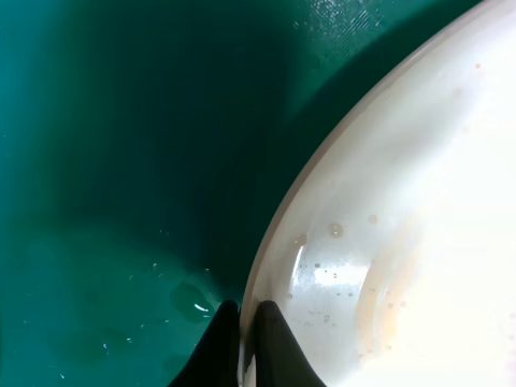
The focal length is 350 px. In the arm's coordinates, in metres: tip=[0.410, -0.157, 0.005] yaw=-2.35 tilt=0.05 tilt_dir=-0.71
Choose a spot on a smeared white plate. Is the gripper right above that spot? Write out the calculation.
Smeared white plate: pixel (421, 268)
Spot straight below the gripper: (245, 295)
Offset right in the image: about 0.047 m
Offset up in the image: about 0.013 m
Image right, in the arm's axes = (cos(yaw), sin(yaw)) = (cos(-2.35), sin(-2.35)) = (-0.703, -0.711)
Image up, in the arm's axes = (-sin(yaw), cos(yaw)) = (0.711, -0.703)
Move = offset right * image right + offset up * image up = 0.047 * (-0.703, -0.711) + 0.013 * (0.711, -0.703) = (-0.024, -0.043) m
New position = tip + move = (0.410, -0.157) + (-0.024, -0.043) = (0.386, -0.200) m
Distance to move = sqrt((-0.024)^2 + (-0.043)^2) = 0.049 m
Lined up (within 0.02 m)? 0.049 >= 0.02, so no
